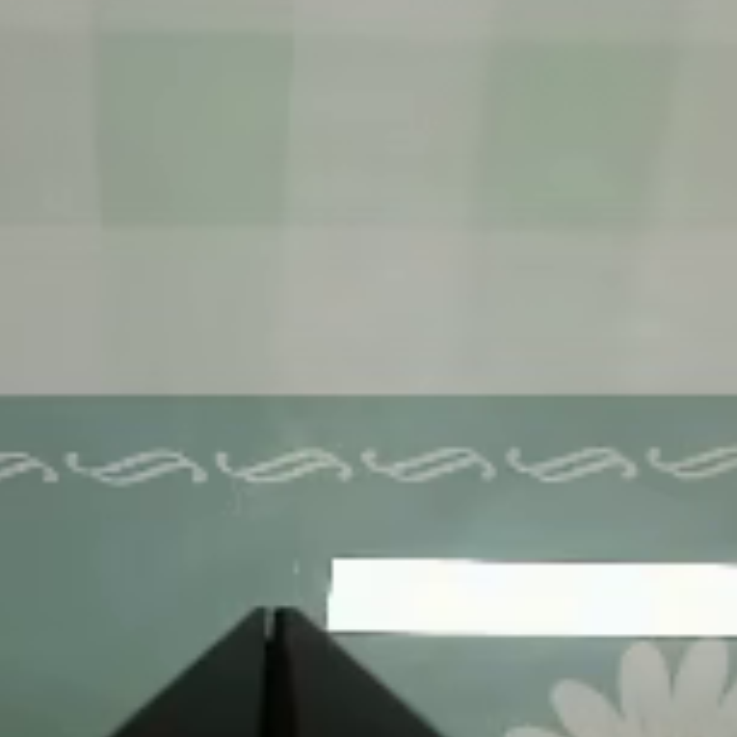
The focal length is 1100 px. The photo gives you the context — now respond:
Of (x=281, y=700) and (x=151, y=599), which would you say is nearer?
(x=281, y=700)

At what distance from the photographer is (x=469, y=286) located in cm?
27.2

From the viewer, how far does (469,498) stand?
298 mm

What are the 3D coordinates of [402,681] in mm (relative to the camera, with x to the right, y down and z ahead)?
(10, 92, 322)

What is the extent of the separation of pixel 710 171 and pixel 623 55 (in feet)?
0.121

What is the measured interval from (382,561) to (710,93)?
0.141 meters

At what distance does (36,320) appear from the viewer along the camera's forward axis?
0.256 m

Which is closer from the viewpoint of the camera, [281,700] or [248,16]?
[281,700]

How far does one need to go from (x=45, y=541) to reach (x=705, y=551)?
18.2 centimetres

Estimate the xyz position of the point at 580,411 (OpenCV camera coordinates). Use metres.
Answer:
(0.054, 0.011, 0.292)

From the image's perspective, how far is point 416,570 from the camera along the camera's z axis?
12.04 inches

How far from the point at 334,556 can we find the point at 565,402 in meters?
0.074

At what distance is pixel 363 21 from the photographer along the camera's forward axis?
0.241 m

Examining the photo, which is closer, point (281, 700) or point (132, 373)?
point (281, 700)

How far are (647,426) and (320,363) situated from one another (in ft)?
0.293

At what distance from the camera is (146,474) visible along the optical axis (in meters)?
0.279

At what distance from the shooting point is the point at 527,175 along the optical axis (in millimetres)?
263

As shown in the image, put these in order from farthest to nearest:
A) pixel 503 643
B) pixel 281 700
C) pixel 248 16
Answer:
1. pixel 503 643
2. pixel 248 16
3. pixel 281 700

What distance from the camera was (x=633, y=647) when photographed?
0.328m

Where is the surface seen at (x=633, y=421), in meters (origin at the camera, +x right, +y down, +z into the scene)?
(0.069, 0.014, 0.296)

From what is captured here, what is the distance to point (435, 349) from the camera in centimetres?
27.8

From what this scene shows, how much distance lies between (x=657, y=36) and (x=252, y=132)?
0.091 m

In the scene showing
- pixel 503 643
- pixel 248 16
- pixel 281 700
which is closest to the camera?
pixel 281 700
